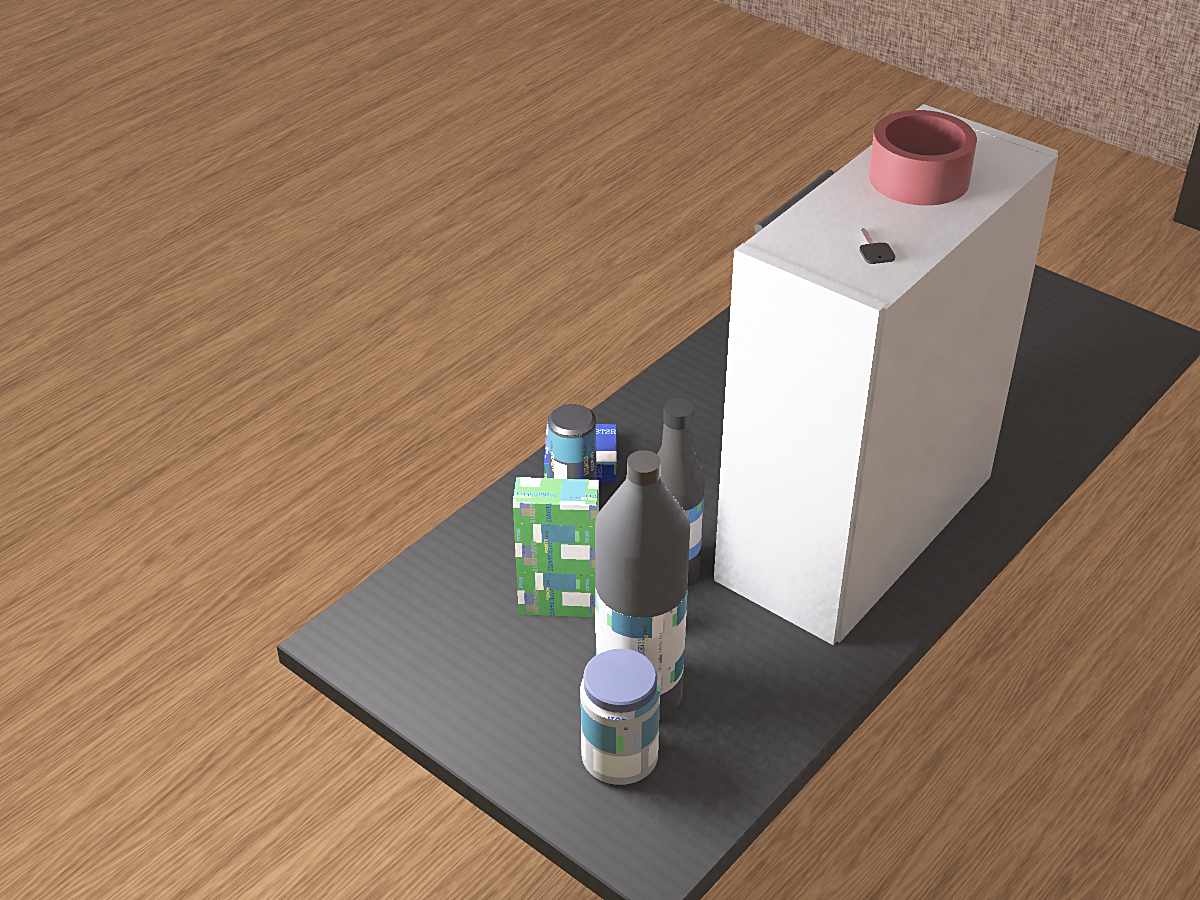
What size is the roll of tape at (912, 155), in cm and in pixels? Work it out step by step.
Real size ≈ 9.4 cm
Endpoints: (872, 150), (972, 164)
Size in pixels = √((972 − 872)² + (164 − 150)²) = 101 px
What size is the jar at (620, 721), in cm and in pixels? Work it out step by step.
Real size ≈ 13.4 cm
Endpoints: (620, 649), (620, 784)
Size in pixels = 784 − 649 = 135 px
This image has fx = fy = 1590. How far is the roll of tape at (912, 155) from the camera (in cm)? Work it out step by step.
Distance from the camera = focal length × real size ÷ size in pixels = 1590 × 9.4 ÷ 101 = 148.0 cm
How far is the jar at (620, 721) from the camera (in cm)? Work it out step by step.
Distance from the camera = focal length × real size ÷ size in pixels = 1590 × 13.4 ÷ 135 = 157.8 cm
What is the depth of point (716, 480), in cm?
186.5
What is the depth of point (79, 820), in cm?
259.9
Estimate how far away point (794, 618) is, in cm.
168.8
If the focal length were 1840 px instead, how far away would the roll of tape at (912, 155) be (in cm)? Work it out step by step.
Distance from the camera = focal length × real size ÷ size in pixels = 1840 × 9.4 ÷ 101 = 171.2 cm
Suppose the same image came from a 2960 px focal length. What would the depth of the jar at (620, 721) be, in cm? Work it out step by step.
Distance from the camera = focal length × real size ÷ size in pixels = 2960 × 13.4 ÷ 135 = 293.8 cm
